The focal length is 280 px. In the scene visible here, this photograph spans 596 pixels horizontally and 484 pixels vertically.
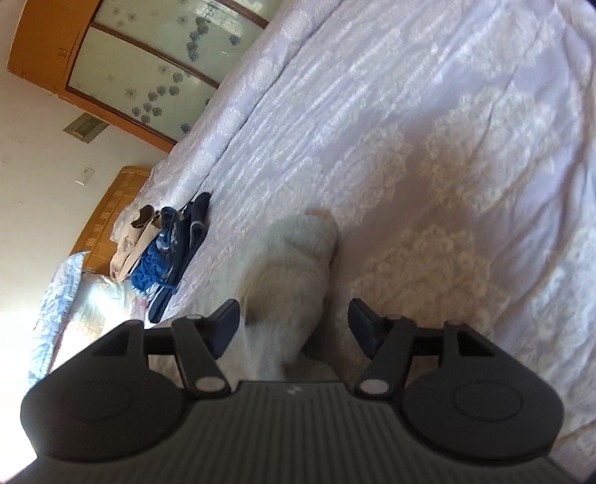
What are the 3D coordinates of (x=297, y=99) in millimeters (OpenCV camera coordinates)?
(3, -302, 535)

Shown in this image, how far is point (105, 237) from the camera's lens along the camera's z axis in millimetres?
1308

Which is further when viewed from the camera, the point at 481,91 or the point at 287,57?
the point at 287,57

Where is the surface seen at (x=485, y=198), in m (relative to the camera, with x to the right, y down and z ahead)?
(0.122, -0.028, 0.148)

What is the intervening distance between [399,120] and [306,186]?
0.482ft

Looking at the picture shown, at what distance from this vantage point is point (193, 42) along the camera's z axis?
1.612 meters

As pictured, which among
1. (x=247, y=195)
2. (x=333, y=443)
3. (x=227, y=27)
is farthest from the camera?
(x=227, y=27)

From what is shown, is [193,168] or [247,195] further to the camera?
[193,168]

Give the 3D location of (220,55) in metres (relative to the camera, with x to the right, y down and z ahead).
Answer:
(-0.577, -1.431, 1.736)

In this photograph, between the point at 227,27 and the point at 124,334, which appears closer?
the point at 124,334

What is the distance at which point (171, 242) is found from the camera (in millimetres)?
644

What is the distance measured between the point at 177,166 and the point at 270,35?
2.601 ft

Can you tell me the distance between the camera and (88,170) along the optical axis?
5.046 ft

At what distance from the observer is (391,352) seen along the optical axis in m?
0.072

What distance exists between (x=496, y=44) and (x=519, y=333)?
0.842 feet

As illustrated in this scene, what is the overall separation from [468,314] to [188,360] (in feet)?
0.468

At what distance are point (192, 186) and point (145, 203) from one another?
42.7cm

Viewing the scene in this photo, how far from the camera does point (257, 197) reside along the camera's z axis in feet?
1.549

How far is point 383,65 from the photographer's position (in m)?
0.315

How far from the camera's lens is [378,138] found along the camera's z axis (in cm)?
26.5

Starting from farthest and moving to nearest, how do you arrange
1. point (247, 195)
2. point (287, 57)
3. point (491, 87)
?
1. point (287, 57)
2. point (247, 195)
3. point (491, 87)

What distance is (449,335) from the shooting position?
7.8 cm

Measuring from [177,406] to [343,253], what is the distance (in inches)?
8.00
